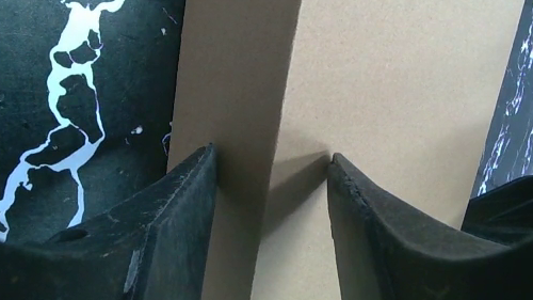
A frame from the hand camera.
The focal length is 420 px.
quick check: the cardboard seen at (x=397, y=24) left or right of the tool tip To grasp the cardboard seen at (x=397, y=24), the jaws have to slide right.
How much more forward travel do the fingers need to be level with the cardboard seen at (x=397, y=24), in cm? For the fingertips to be even with the cardboard seen at (x=397, y=24), the arm must advance 3.6 cm.
